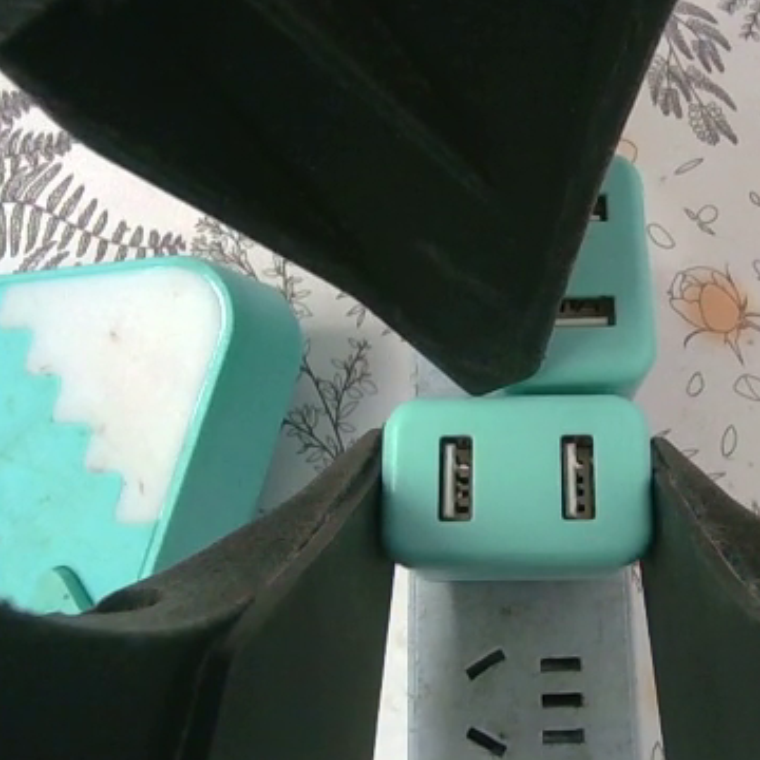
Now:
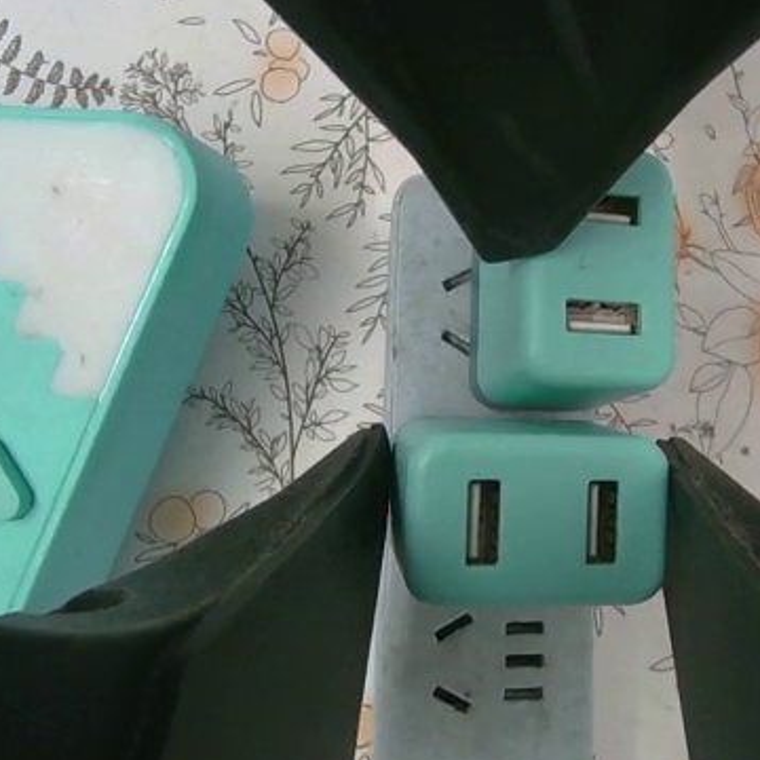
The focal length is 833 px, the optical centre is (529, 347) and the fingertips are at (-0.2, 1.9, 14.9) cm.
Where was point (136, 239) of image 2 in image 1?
[183, 369]
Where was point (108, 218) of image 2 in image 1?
[159, 353]
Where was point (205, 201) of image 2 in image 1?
[244, 327]
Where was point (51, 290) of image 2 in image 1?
[113, 425]
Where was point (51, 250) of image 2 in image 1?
[112, 388]
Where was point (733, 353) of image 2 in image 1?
out of view
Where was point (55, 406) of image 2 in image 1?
[120, 534]
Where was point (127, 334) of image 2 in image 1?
[179, 458]
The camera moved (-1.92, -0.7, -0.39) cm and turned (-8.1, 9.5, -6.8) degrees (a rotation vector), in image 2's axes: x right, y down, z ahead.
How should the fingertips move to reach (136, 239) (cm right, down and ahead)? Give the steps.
Same point in image 1: (183, 369)
Lens distortion: small
Corrected for the turn = (183, 369) rotated by (8.1, -9.5, 6.8) degrees = (10, 193)
Shift in x = 10 - 136 = -126 px
Pixels from centre = 10 - 529 = -519 px
Depth = (focal length * move right - pixels from centre * move ahead) / shift = (833 * (-1.92) - (-519) * (-0.39)) / (-126) = (-1599.36 - 202.41) / (-126) = -1801.77 / (-126) = 14.3 cm
Right of the camera = (x - centre x) * depth / focal length = (136 - 529) * 14.3 / 833 = -6.7 cm
Down from the camera = (y - centre y) * depth / focal length = (239 - 347) * 14.3 / 833 = -1.9 cm
Offset = (right, down, depth) - fingertips = (-6.7, -1.9, 14.3) - (-0.2, 1.9, 14.9) = (-6.5, -3.8, -0.6) cm
Would the fingertips close on that exact spot? no
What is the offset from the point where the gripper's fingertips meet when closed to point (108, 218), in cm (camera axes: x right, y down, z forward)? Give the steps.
Same point in image 1: (159, 353)
Lens distortion: small
Corrected for the turn = (159, 353) rotated by (8.1, -9.5, 6.8) degrees = (-18, 172)
Shift in x = -18 - 108 = -126 px
Pixels from centre = -18 - 529 = -547 px
Depth = (focal length * move right - pixels from centre * move ahead) / shift = (833 * (-1.92) - (-547) * (-0.39)) / (-126) = (-1599.36 - 213.33) / (-126) = -1812.69 / (-126) = 14.4 cm
Right of the camera = (x - centre x) * depth / focal length = (108 - 529) * 14.4 / 833 = -7.3 cm
Down from the camera = (y - centre y) * depth / focal length = (218 - 347) * 14.4 / 833 = -2.2 cm
Offset = (right, down, depth) - fingertips = (-7.3, -2.2, 14.4) - (-0.2, 1.9, 14.9) = (-7.1, -4.1, -0.5) cm
Would the fingertips close on that exact spot? no
